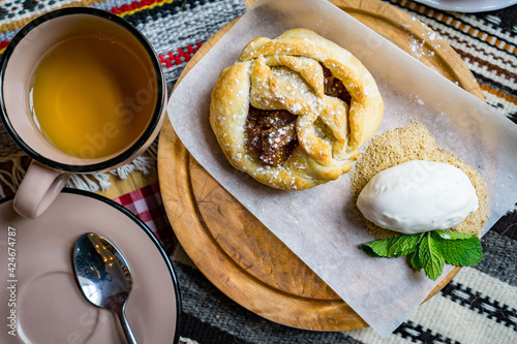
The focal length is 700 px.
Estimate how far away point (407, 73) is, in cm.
46.7
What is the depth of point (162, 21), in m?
0.48
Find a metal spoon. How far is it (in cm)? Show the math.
Position in the image: (103, 276)
Edges: (85, 233), (134, 343)
Apparent span = √((134 - 85)² + (343 - 233)²) = 120 px
Actual span ≈ 7.8 cm
Depth = focal length × actual span / apparent span = 700 × 7.8 / 120 = 45.5 cm
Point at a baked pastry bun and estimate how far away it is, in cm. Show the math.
Position in the image: (295, 110)
Edges: (210, 122), (379, 97)
Apparent span = √((379 - 210)² + (122 - 97)²) = 171 px
Actual span ≈ 10.8 cm
Depth = focal length × actual span / apparent span = 700 × 10.8 / 171 = 44.2 cm
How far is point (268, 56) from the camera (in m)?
0.44
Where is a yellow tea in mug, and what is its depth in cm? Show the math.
Position in the image: (92, 96)
Edges: (32, 86), (153, 107)
Apparent span = √((153 - 32)² + (107 - 86)²) = 123 px
Actual span ≈ 7.6 cm
Depth = focal length × actual span / apparent span = 700 × 7.6 / 123 = 43.3 cm
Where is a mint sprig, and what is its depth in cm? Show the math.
Position in the image: (429, 250)
Edges: (359, 247), (482, 252)
Apparent span = √((482 - 359)² + (252 - 247)²) = 123 px
Actual span ≈ 8.0 cm
Depth = focal length × actual span / apparent span = 700 × 8.0 / 123 = 45.5 cm
